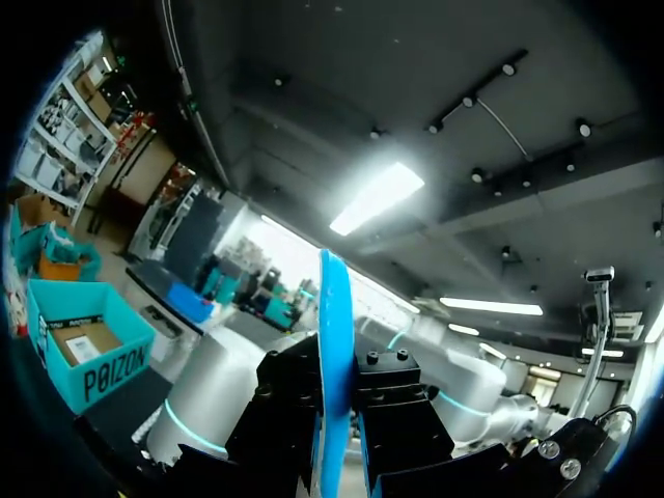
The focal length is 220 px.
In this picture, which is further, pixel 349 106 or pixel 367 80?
pixel 349 106

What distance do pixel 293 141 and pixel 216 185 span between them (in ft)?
8.082

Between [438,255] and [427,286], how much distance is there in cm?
154.3

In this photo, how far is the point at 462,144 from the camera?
168.4 centimetres

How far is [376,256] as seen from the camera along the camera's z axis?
4.827 m

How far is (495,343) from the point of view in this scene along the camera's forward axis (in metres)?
4.650

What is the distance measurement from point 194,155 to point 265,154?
177.7 centimetres

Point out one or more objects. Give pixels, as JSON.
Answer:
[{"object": "insole", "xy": [334, 343]}]

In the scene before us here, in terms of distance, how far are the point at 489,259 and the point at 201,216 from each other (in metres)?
3.777

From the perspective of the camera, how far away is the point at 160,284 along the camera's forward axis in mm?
1286

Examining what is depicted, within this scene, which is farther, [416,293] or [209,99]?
[416,293]

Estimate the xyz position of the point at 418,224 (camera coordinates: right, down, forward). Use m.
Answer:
(1.180, -0.438, 3.023)

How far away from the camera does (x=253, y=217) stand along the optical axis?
4676 mm

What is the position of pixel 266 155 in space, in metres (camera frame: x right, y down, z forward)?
(-1.275, -1.786, 3.506)

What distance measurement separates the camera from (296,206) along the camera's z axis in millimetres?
4662

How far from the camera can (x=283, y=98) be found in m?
2.183

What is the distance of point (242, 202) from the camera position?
460.5 cm

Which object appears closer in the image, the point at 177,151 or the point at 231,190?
the point at 177,151
